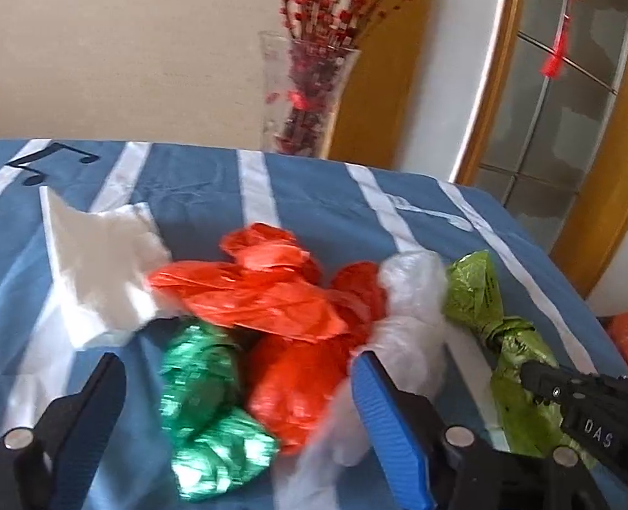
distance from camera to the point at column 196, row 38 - 0.691 meters
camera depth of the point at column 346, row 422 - 0.147 meters
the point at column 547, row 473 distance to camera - 0.071 meters
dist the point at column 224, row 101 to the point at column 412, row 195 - 0.515 meters
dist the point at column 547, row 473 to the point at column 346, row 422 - 0.089 meters
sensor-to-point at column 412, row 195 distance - 0.454 meters
